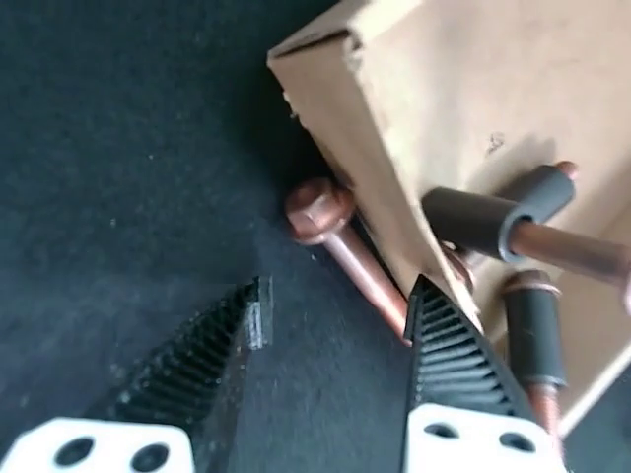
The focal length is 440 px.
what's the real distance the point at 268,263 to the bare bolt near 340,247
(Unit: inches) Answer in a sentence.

In the real scene, the point at 268,263 and the bare bolt near 340,247 are separated by 1 inch, point to point.

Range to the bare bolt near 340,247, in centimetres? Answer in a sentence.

The depth of the bare bolt near 340,247 is 14 centimetres.

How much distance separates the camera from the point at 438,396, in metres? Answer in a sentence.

The depth of the point at 438,396 is 0.09 metres.

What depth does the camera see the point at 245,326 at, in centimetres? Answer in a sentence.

The point at 245,326 is at a depth of 11 centimetres.

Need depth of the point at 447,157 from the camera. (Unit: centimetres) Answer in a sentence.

Measured from the camera, the point at 447,157 is 16 centimetres away.

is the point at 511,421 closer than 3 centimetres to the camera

no

